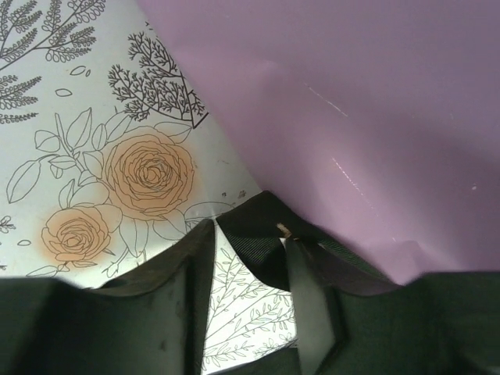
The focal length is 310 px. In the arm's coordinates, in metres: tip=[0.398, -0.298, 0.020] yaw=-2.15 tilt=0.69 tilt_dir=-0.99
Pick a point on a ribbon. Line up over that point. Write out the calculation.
Ribbon: pixel (254, 242)
Where the gripper would land: (249, 226)
Gap right in the picture ~ 0.002 m
Gap up in the picture ~ -0.008 m
Picture right, in the arm's axes = (cos(yaw), sin(yaw)) = (cos(-2.15), sin(-2.15)) = (-0.547, -0.837)
Picture up, in the arm's axes = (-sin(yaw), cos(yaw)) = (0.837, -0.547)
Move = gap right * picture right + gap up * picture up = 0.002 * (-0.547, -0.837) + (-0.008) * (0.837, -0.547) = (-0.008, 0.003) m
New position = tip + move = (0.398, -0.298) + (-0.008, 0.003) = (0.390, -0.295) m
Distance to move = sqrt((-0.008)**2 + 0.003**2) = 0.009 m
Already lined up (within 0.02 m)? 0.009 < 0.02, so yes
